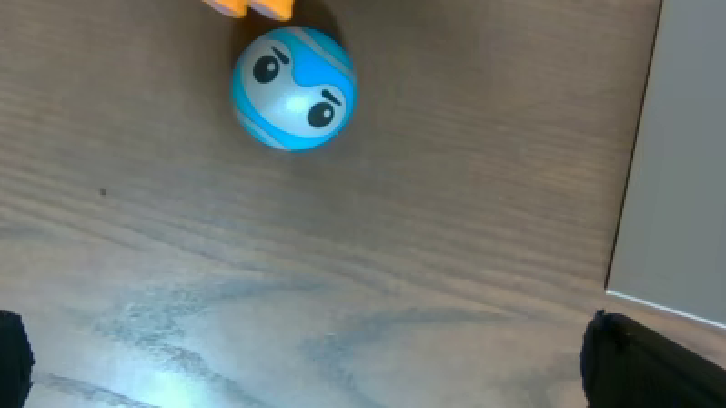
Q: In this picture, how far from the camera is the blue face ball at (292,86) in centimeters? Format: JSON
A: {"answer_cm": 25.4}
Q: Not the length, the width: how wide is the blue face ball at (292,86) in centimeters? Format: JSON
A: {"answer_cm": 5.5}
